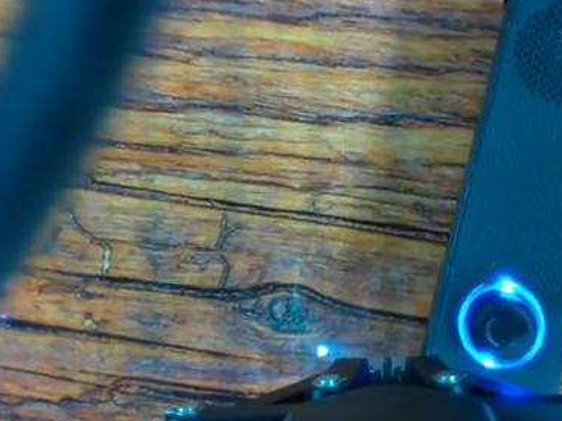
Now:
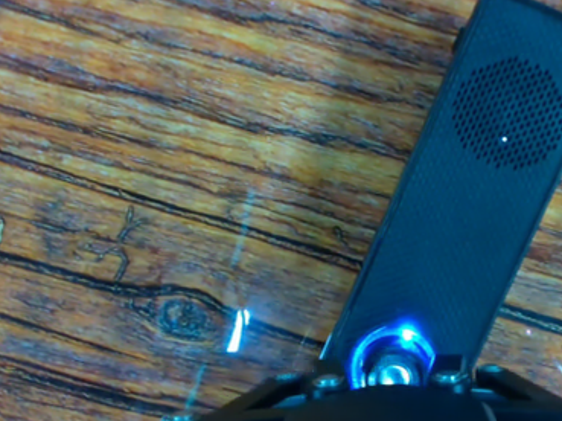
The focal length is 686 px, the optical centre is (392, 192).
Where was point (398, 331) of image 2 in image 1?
[498, 285]
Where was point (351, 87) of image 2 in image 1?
[409, 66]
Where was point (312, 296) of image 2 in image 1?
[406, 274]
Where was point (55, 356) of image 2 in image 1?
[175, 369]
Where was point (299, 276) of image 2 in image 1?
[389, 257]
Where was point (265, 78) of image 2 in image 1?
[327, 71]
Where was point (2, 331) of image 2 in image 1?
[122, 353]
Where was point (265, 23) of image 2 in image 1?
[319, 19]
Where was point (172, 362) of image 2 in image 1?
[284, 358]
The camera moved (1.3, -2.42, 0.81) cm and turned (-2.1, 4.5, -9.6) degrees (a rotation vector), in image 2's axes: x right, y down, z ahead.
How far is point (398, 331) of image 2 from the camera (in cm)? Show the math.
Match in image 1: (498, 285)
Lens distortion: small
Corrected for the turn = (498, 285) rotated by (2.1, -4.5, 9.6) degrees = (429, 271)
Parallax in y = 271 − 331 = -60 px
Pixels from centre = 271 − 192 = 79 px
Depth = (focal length × move down − pixels from centre × move ahead) ÷ parallax = (686 × (-2.42) − 79 × 0.81) ÷ (-60) = (-1660.12 − 63.99) ÷ (-60) = -1724.11 ÷ (-60) = 28.7 cm
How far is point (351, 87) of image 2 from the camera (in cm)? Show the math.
Match in image 1: (409, 66)
Lens distortion: small
Corrected for the turn = (409, 66) rotated by (2.1, -4.5, 9.6) degrees = (378, 40)
Parallax in y = 40 − 87 = -47 px
Pixels from centre = 40 − 192 = -152 px
Depth = (focal length × move down − pixels from centre × move ahead) ÷ parallax = (686 × (-2.42) − (-152) × 0.81) ÷ (-47) = (-1660.12 − (-123.12)) ÷ (-47) = -1537 ÷ (-47) = 32.7 cm
